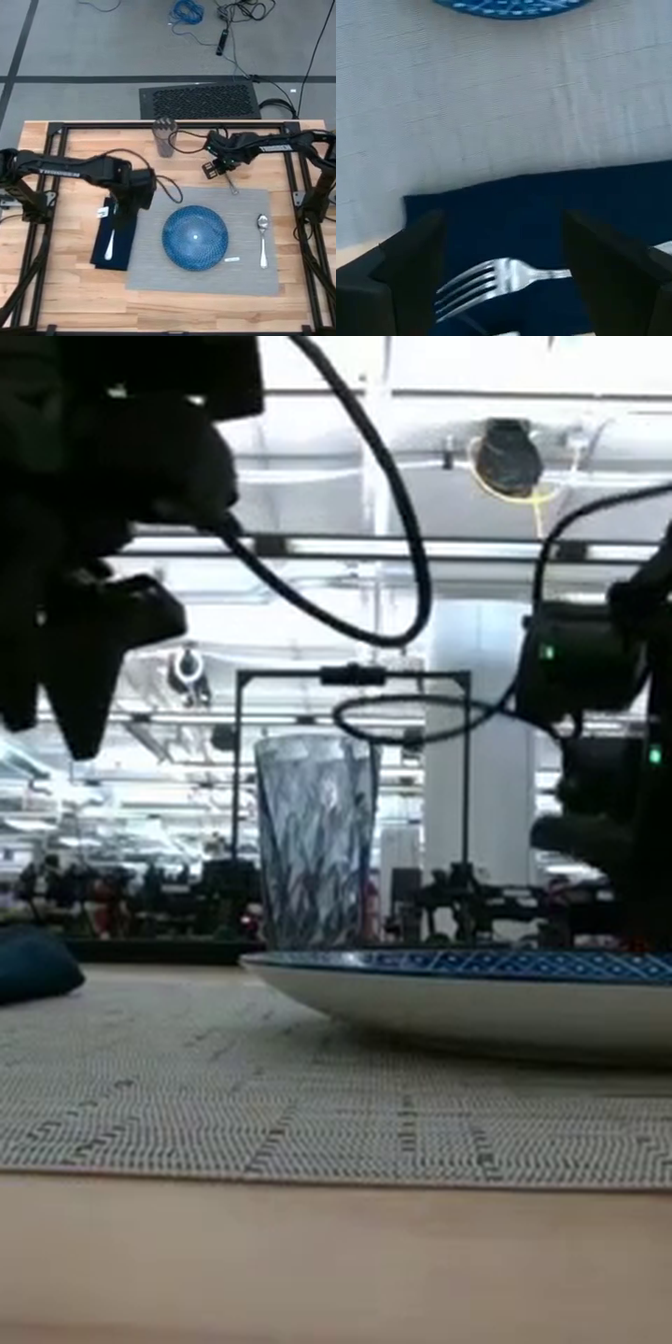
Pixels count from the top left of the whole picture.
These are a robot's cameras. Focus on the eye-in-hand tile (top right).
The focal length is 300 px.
The gap from the gripper tips to the fork at (495, 276) is around 11.7 cm.
For the fingertips to be even with the navy napkin at (625, 202), the arm must advance 9.7 cm.
The left/right gap between the gripper fingers and the navy napkin at (625, 202) measures 9.3 cm to the right.
